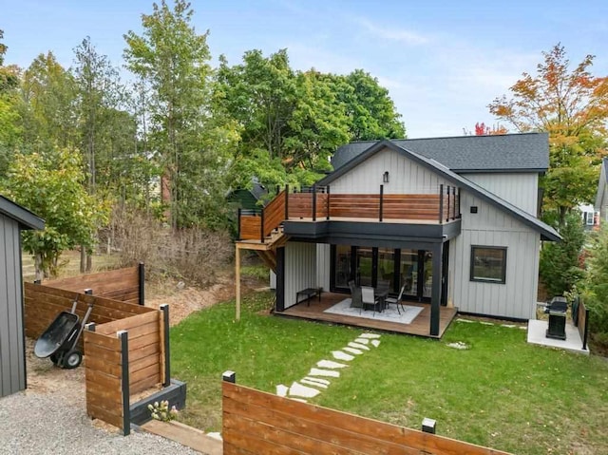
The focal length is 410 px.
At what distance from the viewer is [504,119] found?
2211cm

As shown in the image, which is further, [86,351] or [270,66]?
[270,66]

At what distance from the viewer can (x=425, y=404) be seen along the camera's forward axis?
6309 mm

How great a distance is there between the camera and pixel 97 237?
13.9 m

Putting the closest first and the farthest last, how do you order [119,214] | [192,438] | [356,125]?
[192,438] → [119,214] → [356,125]

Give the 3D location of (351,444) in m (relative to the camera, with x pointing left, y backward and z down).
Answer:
(-0.39, -3.38, 1.78)

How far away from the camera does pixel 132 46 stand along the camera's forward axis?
1614 centimetres

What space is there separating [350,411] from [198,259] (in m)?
9.36

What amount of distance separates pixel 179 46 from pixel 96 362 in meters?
14.2

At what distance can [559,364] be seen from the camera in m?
8.01

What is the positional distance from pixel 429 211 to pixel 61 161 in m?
10.4

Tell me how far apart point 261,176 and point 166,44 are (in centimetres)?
633

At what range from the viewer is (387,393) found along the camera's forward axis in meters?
6.63

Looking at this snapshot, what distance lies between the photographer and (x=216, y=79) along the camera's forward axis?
1792cm

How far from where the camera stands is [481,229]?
11.7 m

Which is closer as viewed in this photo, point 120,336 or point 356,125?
point 120,336

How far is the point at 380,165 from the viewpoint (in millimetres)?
13141

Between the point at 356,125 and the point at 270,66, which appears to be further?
the point at 356,125

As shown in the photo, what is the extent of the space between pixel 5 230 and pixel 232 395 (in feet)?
14.1

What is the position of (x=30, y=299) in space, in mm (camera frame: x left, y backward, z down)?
(5530, -8328, 1462)

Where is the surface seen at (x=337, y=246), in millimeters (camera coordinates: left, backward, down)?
(-1123, -13695, 633)

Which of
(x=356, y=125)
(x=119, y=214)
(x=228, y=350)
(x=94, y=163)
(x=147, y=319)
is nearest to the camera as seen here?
(x=147, y=319)

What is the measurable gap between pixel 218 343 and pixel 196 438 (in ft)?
13.7
